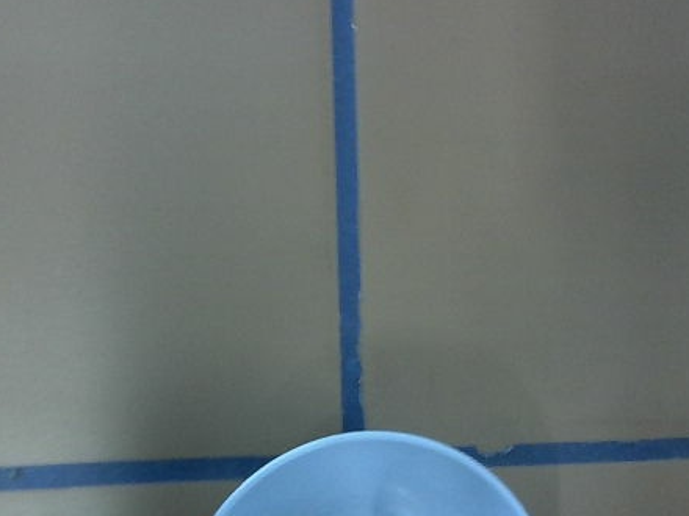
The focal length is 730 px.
[request] is point (199, 416) further away than 200 mm from cam
Write 1 for yes and 0 for no.
[reply] 1
[request] depth from camera for point (303, 47)
Answer in millimetres.
[reply] Around 298 mm.
[request] I want to know how far point (104, 124) is from the camera. Answer in millimetres.
[reply] Around 294 mm.
[request] Tell me the distance between the camera and point (69, 330). Answer in millimetres.
[reply] Around 295 mm.
